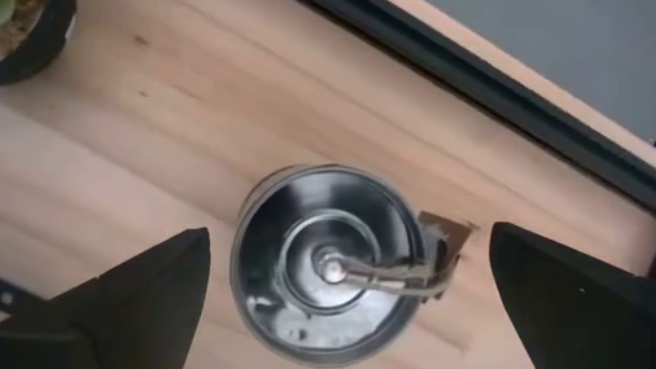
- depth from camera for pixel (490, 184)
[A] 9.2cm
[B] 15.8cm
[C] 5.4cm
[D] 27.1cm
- [D]
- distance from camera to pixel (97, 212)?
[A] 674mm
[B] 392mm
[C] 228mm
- [C]
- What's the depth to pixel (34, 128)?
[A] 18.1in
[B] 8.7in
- [B]
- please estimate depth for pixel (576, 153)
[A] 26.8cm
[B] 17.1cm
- [A]
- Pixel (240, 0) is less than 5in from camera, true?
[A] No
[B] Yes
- [A]
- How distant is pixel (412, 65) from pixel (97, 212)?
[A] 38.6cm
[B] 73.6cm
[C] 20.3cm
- [C]
